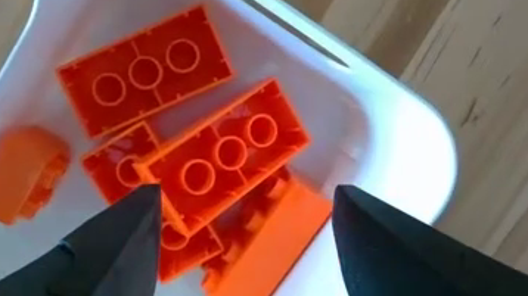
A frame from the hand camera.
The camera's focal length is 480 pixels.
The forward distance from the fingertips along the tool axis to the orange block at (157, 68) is 87 millimetres.
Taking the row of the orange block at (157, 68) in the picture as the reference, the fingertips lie below it.
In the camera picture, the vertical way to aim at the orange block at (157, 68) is up.
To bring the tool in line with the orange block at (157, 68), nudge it left.
